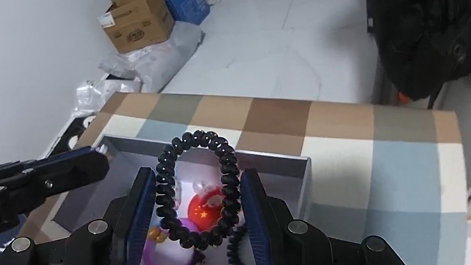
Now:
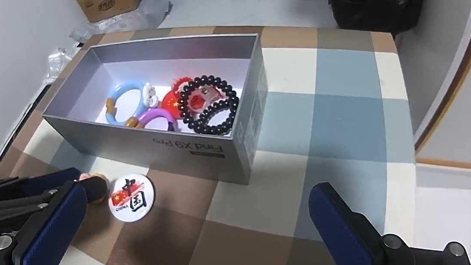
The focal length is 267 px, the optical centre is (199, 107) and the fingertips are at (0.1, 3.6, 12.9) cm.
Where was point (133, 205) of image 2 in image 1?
out of view
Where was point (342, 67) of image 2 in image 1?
[400, 169]
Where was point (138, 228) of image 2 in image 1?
out of view
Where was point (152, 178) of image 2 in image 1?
out of view
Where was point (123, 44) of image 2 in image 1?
[142, 141]
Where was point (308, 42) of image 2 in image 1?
[363, 130]
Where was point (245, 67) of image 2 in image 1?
[294, 193]
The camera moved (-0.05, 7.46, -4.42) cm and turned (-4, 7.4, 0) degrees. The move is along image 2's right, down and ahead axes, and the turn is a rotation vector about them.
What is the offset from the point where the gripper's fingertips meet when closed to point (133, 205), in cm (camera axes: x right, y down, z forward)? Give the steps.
Same point in image 1: out of view, so can't triangulate
Depth ≈ 19.8 cm
Right of the camera ≈ -5.2 cm
Down from the camera ≈ 7.8 cm
Offset = (right, down, depth) − fingertips = (-5.2, 7.8, 19.8) − (0.1, 3.6, 12.9) = (-5.3, 4.2, 6.9) cm
Would the fingertips close on that exact spot? no
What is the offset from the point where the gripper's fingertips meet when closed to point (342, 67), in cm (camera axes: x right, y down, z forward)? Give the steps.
Same point in image 1: (400, 169)
Lens distortion: too large to triangulate
Depth ≈ 22.8 cm
Right of the camera ≈ 13.7 cm
Down from the camera ≈ -3.8 cm
Offset = (right, down, depth) − fingertips = (13.7, -3.8, 22.8) − (0.1, 3.6, 12.9) = (13.6, -7.4, 9.9) cm
Would the fingertips close on that exact spot? no
